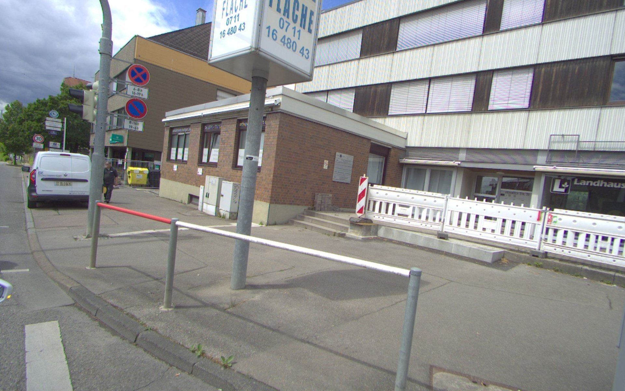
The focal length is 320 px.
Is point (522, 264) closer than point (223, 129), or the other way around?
point (522, 264)

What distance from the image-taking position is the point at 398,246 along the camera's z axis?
8377 millimetres

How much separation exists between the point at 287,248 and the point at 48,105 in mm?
42653

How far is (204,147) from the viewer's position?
14613 millimetres

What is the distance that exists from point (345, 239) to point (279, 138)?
3.75 m

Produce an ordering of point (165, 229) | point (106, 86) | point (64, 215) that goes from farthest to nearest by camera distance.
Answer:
point (64, 215), point (165, 229), point (106, 86)

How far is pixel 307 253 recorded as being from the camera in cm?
676

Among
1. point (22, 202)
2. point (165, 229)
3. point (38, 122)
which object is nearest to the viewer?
point (165, 229)

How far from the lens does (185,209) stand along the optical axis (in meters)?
13.3

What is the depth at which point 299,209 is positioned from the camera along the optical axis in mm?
11119

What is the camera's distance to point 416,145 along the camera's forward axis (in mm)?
14658

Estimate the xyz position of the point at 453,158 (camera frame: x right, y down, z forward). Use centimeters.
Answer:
(594, -186, 1368)

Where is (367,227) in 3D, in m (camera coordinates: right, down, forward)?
(1.52, 0.62, 9.05)

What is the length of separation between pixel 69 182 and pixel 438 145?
13.9 metres

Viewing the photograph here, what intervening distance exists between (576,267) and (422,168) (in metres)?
8.29

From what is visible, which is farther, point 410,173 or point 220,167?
point 410,173

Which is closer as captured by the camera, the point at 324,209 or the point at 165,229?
the point at 165,229

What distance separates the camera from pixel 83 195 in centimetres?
1060

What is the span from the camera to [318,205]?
450 inches

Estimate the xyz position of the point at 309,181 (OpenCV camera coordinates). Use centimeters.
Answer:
(-17, -77, 1129)

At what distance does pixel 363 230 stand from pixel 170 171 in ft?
40.7

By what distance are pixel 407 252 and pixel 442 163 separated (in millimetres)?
7126

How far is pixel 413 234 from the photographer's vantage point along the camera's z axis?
339 inches
